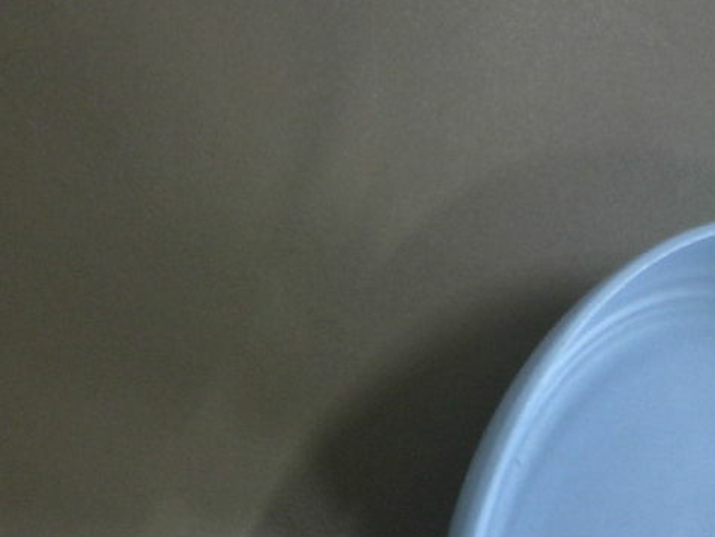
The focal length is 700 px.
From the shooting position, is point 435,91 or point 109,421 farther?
point 435,91

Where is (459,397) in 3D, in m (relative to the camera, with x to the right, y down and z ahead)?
(0.027, 0.034, 0.184)

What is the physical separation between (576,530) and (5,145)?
0.170 meters

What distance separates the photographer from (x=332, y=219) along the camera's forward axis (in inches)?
6.87

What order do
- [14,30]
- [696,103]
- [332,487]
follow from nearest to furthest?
[14,30] → [332,487] → [696,103]

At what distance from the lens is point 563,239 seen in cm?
19.3

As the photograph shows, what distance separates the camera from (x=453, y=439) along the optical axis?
0.602ft

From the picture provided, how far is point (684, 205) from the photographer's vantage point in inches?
8.11

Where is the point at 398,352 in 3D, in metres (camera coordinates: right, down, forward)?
(0.011, 0.021, 0.179)

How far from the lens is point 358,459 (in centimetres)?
17.6

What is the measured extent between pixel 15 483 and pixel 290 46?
117 mm

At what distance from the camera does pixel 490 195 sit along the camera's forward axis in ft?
0.613

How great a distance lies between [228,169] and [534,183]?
8.2cm

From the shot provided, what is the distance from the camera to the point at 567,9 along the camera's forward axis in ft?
0.632

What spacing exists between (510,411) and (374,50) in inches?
3.83

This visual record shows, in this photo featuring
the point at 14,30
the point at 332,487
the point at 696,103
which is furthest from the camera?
the point at 696,103

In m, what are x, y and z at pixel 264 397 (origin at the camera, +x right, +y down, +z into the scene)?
(-0.022, 0.031, 0.170)

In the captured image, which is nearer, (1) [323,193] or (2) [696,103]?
(1) [323,193]

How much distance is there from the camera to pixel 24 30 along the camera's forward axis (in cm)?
15.4

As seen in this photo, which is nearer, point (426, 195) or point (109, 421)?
point (109, 421)

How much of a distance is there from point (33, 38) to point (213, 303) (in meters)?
0.069

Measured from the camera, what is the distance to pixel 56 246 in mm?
157
